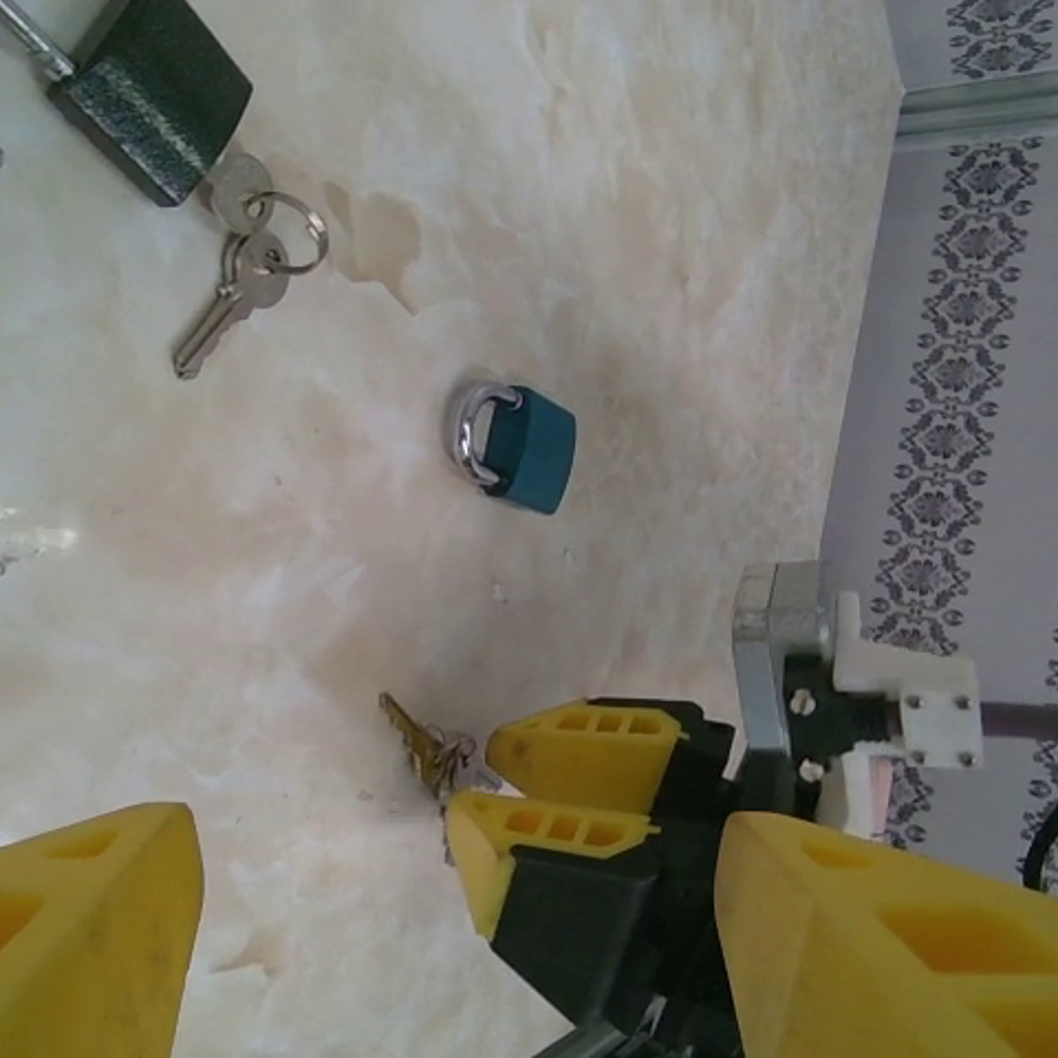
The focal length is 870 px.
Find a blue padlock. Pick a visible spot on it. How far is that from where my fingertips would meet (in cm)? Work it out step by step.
Where the fingertips would meet: pixel (460, 852), depth ≈ 9.4 cm
Blue padlock: pixel (523, 463), depth ≈ 28.0 cm
Ahead = object depth - fingertip depth = 28.0 - 9.4 = 18.6 cm
Right of the fingertips ≈ 2.2 cm
Down from the fingertips ≈ -5.7 cm
Straight-line distance = sqrt(ahead^2 + right^2 + down^2) = sqrt(18.6^2 + 2.2^2 + (-5.7)^2) = 19.6 cm
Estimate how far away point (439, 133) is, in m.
0.246
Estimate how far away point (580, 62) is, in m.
0.303
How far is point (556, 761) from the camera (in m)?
0.285
